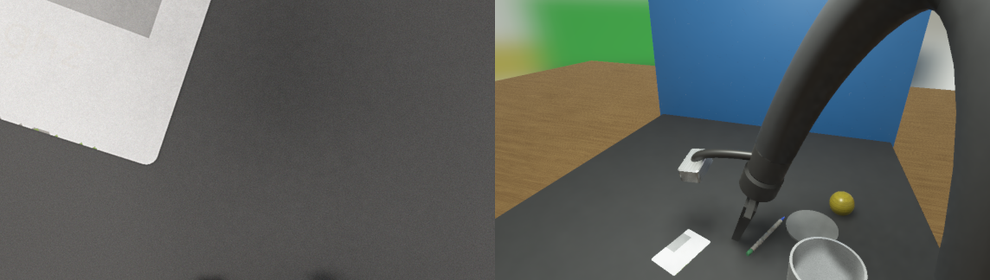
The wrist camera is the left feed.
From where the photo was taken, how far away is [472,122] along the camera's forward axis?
0.510ft

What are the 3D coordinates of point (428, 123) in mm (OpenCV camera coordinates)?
(58, -5, 153)

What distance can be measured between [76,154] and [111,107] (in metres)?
0.017

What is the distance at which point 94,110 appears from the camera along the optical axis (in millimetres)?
132

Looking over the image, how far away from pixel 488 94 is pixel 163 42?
0.347ft

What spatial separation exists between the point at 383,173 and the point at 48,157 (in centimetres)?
10.1

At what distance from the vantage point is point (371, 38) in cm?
14.7

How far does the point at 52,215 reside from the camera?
0.437ft

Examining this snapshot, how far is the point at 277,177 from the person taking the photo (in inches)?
5.69

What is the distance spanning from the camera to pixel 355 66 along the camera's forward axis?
0.146 metres

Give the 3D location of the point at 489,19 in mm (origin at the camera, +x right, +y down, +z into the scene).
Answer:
(78, -39, 154)

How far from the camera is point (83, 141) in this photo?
0.434 feet

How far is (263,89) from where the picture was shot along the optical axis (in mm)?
142

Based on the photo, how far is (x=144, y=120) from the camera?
135 millimetres

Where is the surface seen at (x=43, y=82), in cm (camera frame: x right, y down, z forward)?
(-5.6, -1.6, 12.9)
